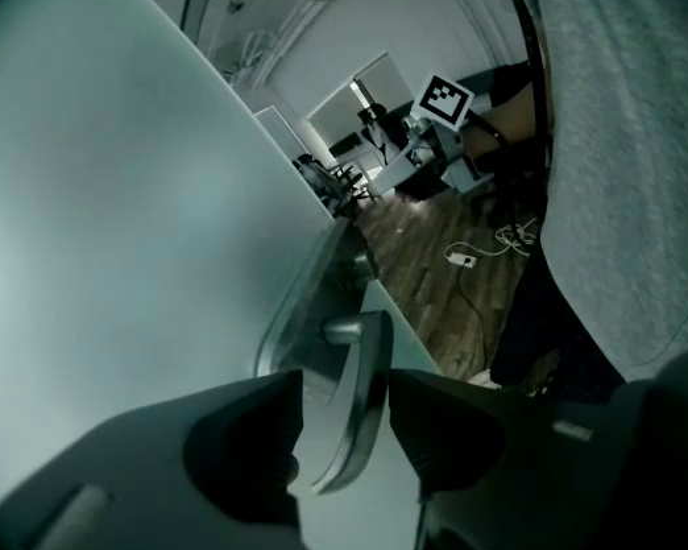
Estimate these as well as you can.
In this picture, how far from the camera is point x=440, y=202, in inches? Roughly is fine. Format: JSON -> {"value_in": 73}
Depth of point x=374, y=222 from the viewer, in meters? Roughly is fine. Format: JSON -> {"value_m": 2.35}
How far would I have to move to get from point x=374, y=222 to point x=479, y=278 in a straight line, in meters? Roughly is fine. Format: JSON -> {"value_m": 1.49}
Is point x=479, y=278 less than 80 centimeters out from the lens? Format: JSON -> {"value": false}
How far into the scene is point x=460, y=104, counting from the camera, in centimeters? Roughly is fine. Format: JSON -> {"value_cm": 17}
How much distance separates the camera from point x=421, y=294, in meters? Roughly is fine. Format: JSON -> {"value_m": 1.30}
